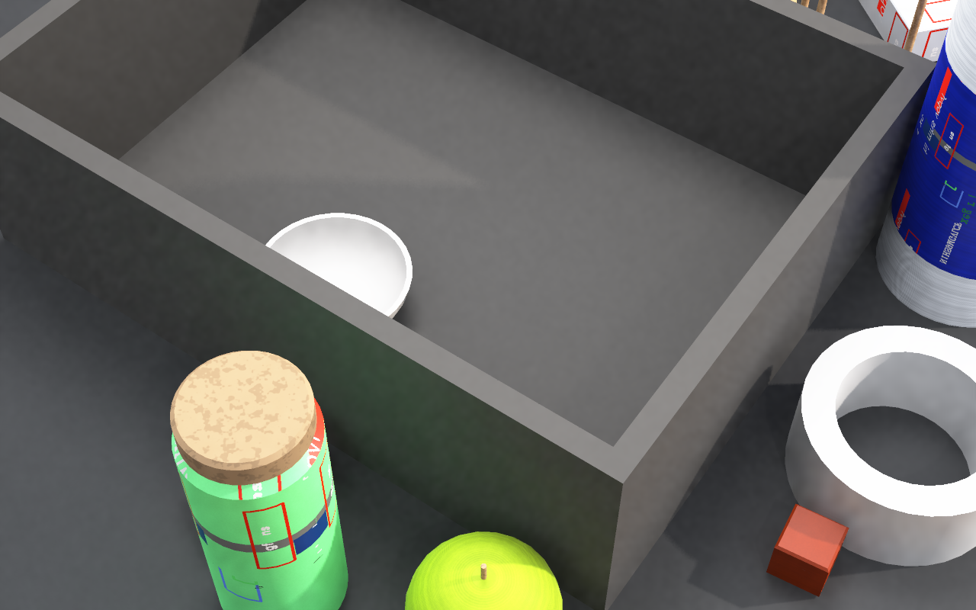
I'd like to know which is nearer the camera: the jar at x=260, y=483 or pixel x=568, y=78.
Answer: the jar at x=260, y=483
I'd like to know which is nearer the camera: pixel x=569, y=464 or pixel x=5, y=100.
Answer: pixel x=569, y=464
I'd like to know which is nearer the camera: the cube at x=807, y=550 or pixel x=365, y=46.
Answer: the cube at x=807, y=550
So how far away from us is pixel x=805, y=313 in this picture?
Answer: 75 cm
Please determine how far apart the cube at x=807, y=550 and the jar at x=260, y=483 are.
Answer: 26 cm
